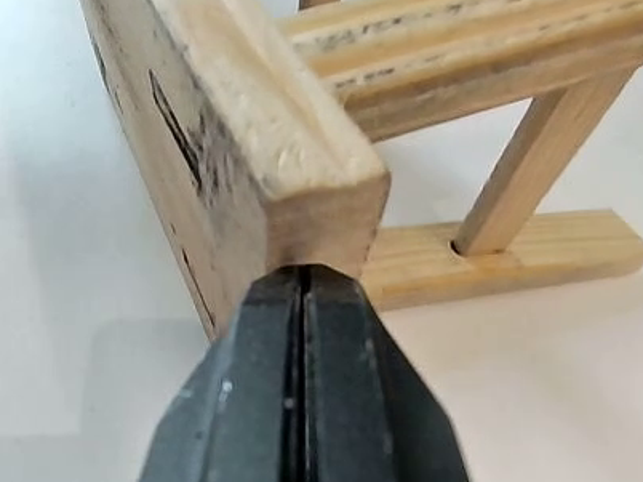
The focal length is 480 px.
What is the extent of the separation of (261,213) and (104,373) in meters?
0.13

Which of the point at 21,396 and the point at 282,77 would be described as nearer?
the point at 282,77

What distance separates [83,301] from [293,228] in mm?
147

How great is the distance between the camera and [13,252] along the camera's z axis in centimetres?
20.4

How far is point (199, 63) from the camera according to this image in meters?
0.09

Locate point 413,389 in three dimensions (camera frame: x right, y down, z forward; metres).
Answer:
(0.013, 0.021, 0.068)

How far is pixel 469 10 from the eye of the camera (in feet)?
0.38

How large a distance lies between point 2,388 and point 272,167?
0.15 m

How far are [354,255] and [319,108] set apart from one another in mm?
29

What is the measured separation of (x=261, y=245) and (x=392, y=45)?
0.182ft

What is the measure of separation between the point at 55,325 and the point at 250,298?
0.14 metres

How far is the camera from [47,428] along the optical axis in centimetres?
16.6

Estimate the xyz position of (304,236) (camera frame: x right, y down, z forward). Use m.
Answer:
(-0.003, -0.001, 0.087)

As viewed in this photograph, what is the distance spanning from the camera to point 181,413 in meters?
0.07

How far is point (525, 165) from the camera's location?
0.19 meters

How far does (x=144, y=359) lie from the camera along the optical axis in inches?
7.38

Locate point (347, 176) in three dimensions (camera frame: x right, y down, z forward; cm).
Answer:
(0.4, -1.1, 8.1)

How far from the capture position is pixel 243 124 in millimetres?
86

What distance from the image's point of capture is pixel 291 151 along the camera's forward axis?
0.273 ft
